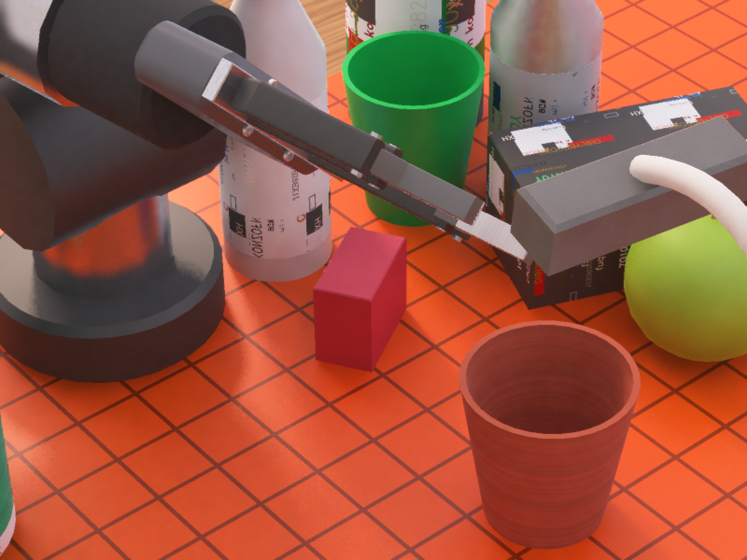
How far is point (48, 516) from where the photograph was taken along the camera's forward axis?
3.393ft

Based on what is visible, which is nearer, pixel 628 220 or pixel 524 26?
pixel 628 220

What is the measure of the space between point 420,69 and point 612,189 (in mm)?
408

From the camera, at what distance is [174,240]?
1137mm

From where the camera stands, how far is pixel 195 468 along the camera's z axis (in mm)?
1058

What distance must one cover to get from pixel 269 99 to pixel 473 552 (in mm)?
273

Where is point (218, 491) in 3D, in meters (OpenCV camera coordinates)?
(-0.071, 0.096, 1.046)

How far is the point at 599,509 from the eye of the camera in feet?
3.311

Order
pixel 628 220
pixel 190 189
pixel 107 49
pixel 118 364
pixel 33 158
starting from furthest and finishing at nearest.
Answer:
pixel 190 189 > pixel 118 364 > pixel 33 158 > pixel 107 49 > pixel 628 220

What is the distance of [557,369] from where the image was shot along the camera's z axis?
1.026 m

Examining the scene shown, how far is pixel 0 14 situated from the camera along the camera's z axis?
0.925 metres

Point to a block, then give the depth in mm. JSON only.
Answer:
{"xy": [360, 299], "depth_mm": 1083}

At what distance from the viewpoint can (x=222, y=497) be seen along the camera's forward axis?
3.419 ft

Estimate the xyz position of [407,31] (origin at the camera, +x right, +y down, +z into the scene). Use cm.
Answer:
(1.8, -13.0, 119.9)

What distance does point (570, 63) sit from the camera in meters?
1.154

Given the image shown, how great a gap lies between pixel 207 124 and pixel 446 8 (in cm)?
30.5

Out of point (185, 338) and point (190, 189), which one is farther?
point (190, 189)

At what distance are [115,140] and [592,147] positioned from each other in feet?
0.812
